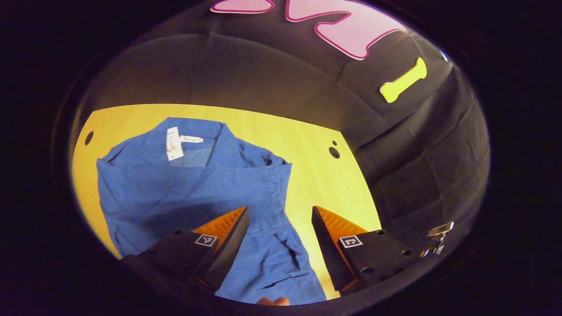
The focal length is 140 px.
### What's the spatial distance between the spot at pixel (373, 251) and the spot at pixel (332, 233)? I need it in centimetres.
3.9 centimetres

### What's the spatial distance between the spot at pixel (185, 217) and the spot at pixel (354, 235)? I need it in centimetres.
22.5 centimetres

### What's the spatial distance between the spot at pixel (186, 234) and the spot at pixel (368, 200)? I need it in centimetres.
57.9 centimetres

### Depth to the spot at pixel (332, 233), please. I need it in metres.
0.087 metres

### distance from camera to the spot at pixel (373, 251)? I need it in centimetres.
5.1 centimetres

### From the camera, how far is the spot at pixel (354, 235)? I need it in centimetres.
8.0 centimetres

